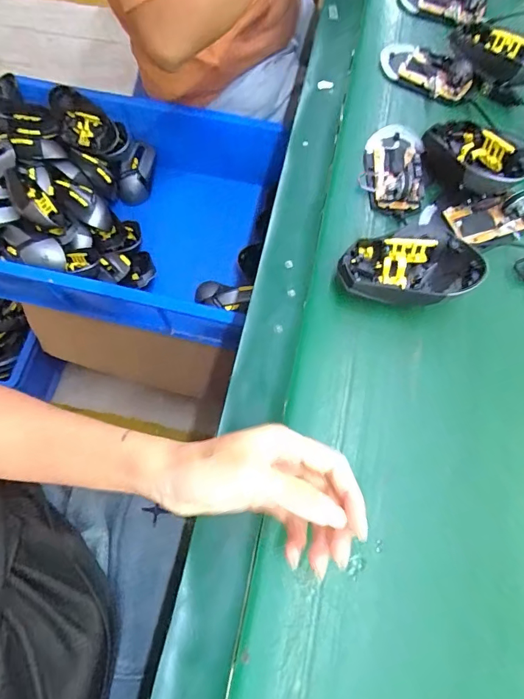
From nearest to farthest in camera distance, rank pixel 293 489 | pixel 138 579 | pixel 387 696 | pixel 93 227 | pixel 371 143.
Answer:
pixel 293 489 → pixel 387 696 → pixel 138 579 → pixel 371 143 → pixel 93 227

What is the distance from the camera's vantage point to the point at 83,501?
1.276ft

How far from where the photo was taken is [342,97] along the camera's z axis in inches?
18.67

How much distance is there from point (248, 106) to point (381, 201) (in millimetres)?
455

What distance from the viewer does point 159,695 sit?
0.28 meters

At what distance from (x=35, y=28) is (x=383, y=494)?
2057 mm

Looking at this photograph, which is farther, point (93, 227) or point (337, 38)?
point (93, 227)

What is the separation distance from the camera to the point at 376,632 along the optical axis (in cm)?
29.9

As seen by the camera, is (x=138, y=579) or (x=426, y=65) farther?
(x=426, y=65)

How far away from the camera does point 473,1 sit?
0.50 m

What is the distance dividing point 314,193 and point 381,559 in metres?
0.34

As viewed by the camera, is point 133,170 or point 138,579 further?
point 133,170

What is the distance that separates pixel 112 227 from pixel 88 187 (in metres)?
0.08

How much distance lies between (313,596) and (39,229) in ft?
2.13

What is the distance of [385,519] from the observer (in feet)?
1.07

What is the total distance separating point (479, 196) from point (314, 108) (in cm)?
20.6

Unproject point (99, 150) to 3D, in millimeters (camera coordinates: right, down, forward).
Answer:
(-292, -358, 744)

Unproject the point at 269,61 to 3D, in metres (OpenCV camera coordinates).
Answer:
(0.013, -0.504, 0.724)

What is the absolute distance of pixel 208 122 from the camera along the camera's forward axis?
746 mm

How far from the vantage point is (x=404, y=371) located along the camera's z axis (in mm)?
364

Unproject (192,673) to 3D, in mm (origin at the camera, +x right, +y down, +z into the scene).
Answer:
(-48, 221, 282)

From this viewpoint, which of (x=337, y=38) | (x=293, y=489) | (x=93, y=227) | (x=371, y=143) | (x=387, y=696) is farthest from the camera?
(x=93, y=227)

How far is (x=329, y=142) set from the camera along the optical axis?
1.485 feet
